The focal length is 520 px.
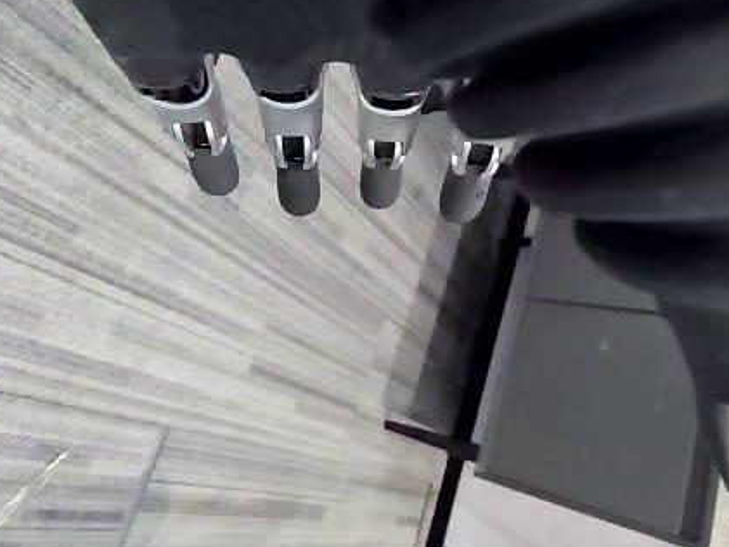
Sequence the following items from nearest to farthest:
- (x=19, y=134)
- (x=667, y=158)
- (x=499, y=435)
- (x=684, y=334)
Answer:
(x=667, y=158)
(x=684, y=334)
(x=19, y=134)
(x=499, y=435)

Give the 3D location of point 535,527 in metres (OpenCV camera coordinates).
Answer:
(0.414, 0.609, 1.248)

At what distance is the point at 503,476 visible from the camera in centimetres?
89.6

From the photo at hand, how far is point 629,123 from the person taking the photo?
0.06m

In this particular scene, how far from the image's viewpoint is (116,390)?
0.66 metres

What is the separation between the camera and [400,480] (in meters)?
1.33

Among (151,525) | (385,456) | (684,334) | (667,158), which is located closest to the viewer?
(667,158)

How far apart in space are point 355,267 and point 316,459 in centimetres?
37.4

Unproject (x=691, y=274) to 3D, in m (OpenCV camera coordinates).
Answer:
(0.050, 0.000, 0.076)

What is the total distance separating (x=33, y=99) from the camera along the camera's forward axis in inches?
20.81

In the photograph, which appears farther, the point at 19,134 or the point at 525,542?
the point at 525,542

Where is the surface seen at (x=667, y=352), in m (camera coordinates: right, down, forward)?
(0.497, 0.129, 0.823)

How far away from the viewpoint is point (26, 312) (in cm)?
56.4

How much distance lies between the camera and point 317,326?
0.95m

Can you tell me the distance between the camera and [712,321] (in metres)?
0.09

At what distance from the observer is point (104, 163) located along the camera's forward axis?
23.50 inches

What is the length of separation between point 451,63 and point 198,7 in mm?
45

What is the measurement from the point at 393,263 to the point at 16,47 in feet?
2.46

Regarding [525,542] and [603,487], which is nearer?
[603,487]

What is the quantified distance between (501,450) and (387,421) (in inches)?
14.25

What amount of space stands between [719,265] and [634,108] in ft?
0.11

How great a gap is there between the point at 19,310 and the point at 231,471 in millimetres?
422
